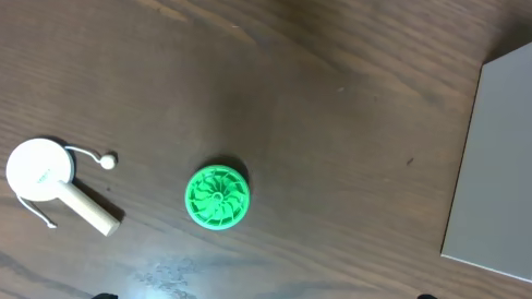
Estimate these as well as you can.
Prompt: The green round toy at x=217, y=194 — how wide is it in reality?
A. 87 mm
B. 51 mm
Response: B. 51 mm

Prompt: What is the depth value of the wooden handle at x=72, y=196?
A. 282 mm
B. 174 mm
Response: A. 282 mm

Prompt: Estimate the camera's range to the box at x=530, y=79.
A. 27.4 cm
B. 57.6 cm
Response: A. 27.4 cm

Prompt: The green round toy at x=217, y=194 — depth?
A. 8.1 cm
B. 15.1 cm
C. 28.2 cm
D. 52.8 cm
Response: C. 28.2 cm

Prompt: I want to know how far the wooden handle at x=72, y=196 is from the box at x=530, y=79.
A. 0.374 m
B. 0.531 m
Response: A. 0.374 m

